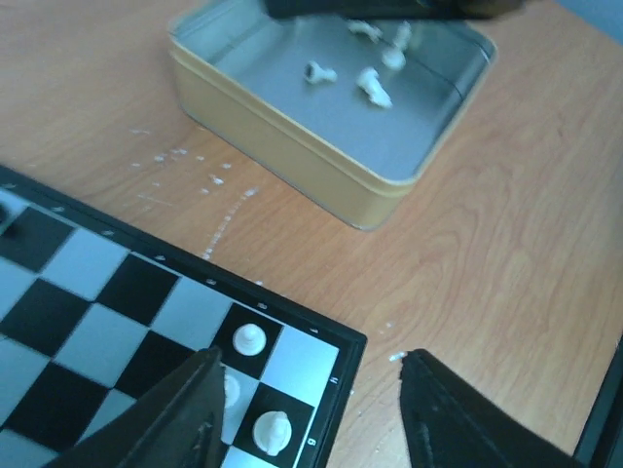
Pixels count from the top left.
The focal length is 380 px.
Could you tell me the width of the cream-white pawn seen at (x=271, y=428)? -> About 1.9 cm.
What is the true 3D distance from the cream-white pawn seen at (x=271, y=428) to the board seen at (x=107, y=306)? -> About 10.3 cm.
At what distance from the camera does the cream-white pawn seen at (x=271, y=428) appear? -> About 17.7 cm.
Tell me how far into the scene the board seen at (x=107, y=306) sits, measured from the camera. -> About 19.5 cm.
